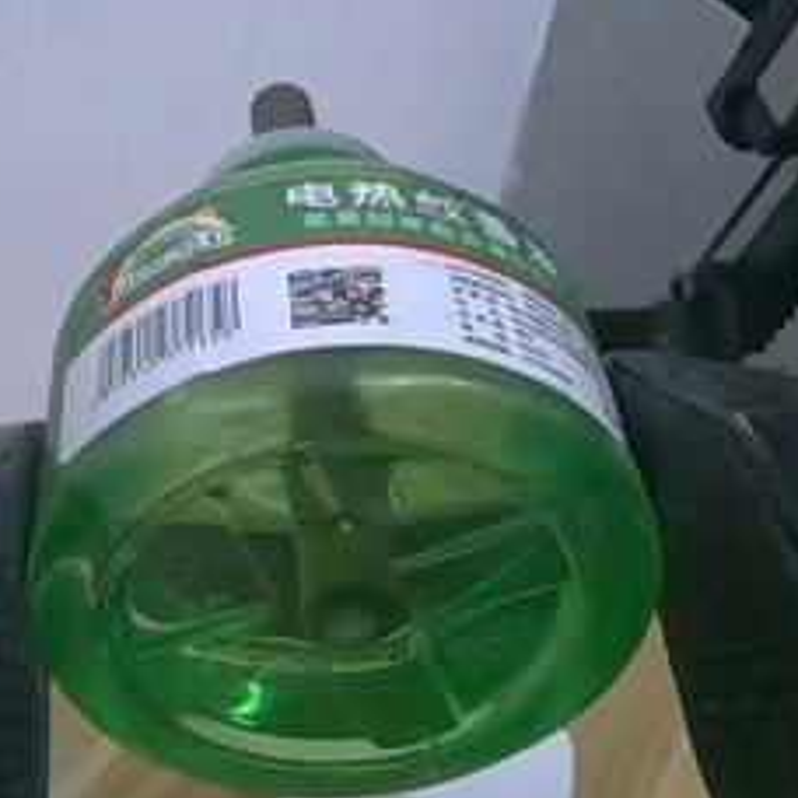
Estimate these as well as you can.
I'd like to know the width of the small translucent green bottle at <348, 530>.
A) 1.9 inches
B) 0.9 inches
A
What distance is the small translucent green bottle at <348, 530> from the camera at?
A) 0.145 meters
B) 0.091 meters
B
